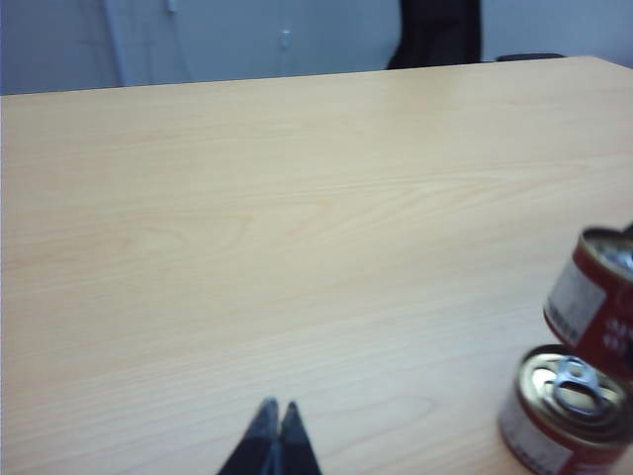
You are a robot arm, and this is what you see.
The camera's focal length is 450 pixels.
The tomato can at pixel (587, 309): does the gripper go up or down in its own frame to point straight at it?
The gripper should go down.
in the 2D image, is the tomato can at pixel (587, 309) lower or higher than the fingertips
In the 2D image, the tomato can at pixel (587, 309) appears higher than the fingertips.
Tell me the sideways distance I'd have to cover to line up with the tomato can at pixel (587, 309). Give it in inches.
4.4 inches to the right, more or less.
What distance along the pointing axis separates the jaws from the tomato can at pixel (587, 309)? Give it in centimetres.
The tomato can at pixel (587, 309): 8.0 centimetres.
